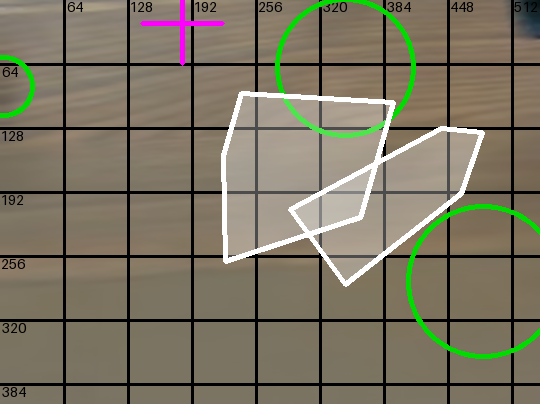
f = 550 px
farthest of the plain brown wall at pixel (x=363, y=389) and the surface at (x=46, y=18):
The plain brown wall at pixel (x=363, y=389)
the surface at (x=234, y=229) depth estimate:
53.4 cm
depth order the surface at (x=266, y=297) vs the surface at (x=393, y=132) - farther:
The surface at (x=266, y=297)
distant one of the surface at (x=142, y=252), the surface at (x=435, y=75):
The surface at (x=142, y=252)
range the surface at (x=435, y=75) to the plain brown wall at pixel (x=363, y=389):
34.0 cm
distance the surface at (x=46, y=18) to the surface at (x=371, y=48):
19.1 cm
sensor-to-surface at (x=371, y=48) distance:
34.2 cm
